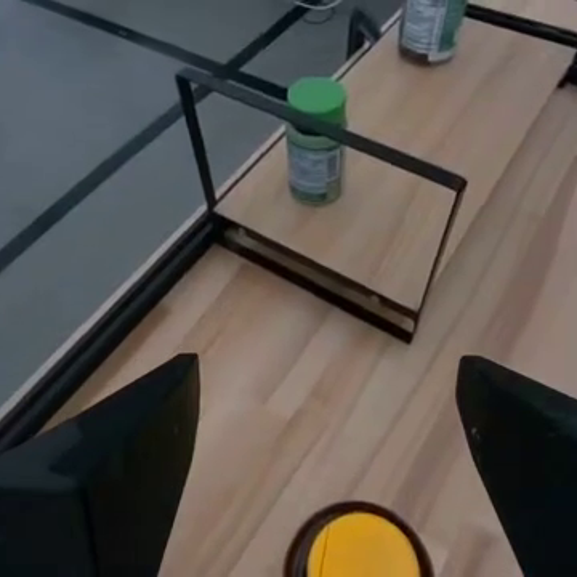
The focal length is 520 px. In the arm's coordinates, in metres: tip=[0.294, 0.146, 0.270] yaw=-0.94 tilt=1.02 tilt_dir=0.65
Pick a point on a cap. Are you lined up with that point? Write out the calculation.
Cap: at (361, 542)
Where the gripper would land, going straight down: (331, 543)
Offset right in the image ≈ 0.014 m
Offset up in the image ≈ 0.000 m
Image right, in the arm's axes = (cos(yaw), sin(yaw)) = (cos(-0.94), sin(-0.94)) = (0.590, -0.808)
Image up, in the arm's axes = (-sin(yaw), cos(yaw)) = (0.808, 0.590)
Move = offset right · image right + offset up · image up = 0.014 · (0.590, -0.808) + 0.000 · (0.808, 0.590) = (0.008, -0.011) m
New position = tip + move = (0.294, 0.146) + (0.008, -0.011) = (0.302, 0.135) m
Length of the move = √(0.008² + (-0.011)²) = 0.014 m
Lined up (within 0.02 m)? 0.014 < 0.02, so yes
